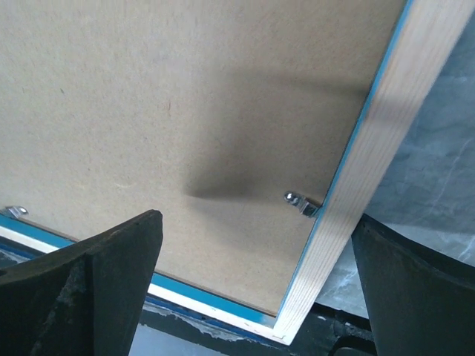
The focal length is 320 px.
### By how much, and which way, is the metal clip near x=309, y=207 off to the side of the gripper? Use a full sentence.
The arm's lateral step to align the jaws with the metal clip near x=309, y=207 is 25 mm right.

